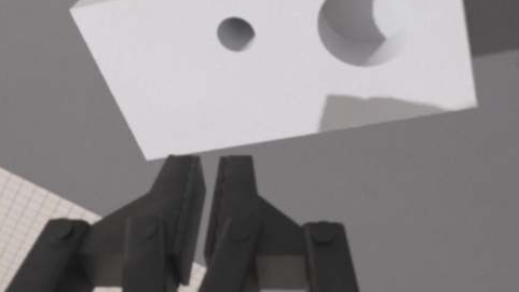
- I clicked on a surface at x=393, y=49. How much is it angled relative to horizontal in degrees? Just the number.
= 90
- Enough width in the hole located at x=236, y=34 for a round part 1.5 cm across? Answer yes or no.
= No
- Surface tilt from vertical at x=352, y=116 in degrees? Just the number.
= 90
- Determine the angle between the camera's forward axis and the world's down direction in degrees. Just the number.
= 39
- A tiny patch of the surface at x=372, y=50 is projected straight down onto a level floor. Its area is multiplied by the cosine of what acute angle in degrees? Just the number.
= 90
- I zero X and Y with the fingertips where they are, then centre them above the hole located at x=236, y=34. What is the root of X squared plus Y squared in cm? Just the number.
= 1.9
